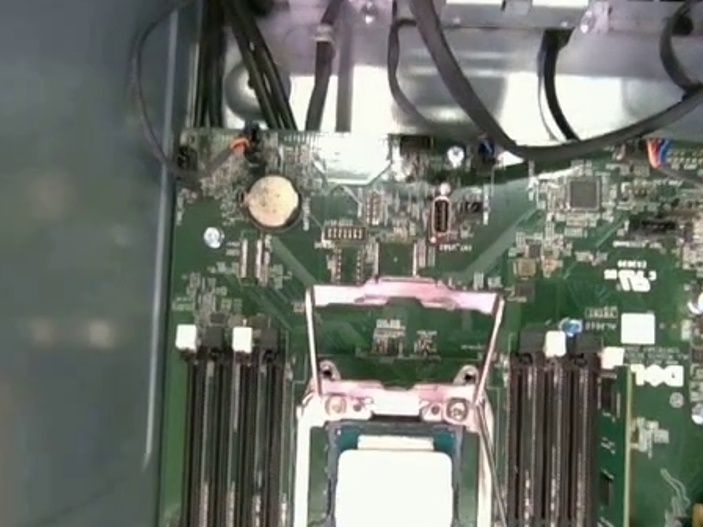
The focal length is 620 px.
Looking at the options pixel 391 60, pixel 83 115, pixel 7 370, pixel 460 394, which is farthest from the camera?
pixel 391 60

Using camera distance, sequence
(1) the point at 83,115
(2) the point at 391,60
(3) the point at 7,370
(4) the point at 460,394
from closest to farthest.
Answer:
(3) the point at 7,370 → (1) the point at 83,115 → (4) the point at 460,394 → (2) the point at 391,60

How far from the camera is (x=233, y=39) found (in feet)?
0.912

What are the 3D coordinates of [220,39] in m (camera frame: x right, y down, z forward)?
(-0.056, -0.096, 0.278)

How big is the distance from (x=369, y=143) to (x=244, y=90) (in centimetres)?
6.3

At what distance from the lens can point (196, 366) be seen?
0.784 ft

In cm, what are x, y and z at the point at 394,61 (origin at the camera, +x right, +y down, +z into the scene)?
(1.8, -8.2, 25.8)

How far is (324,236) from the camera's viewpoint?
0.817 ft

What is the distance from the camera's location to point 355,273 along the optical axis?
24.6 centimetres

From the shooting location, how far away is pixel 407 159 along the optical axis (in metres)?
0.251

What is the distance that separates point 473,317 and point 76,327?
0.460 ft

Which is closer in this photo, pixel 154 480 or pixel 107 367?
pixel 107 367

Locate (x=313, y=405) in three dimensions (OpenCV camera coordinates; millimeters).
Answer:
(-15, 55, 238)

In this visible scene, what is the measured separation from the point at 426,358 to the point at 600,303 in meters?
0.072

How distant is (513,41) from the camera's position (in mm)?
271

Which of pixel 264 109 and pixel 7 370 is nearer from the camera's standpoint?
pixel 7 370

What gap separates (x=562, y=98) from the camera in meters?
0.265

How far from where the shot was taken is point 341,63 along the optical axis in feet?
0.896

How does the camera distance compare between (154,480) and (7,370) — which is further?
(154,480)

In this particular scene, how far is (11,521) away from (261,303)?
117 millimetres

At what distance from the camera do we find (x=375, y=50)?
0.894 feet

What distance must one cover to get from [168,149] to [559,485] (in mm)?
199

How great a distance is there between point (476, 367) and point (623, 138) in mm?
106
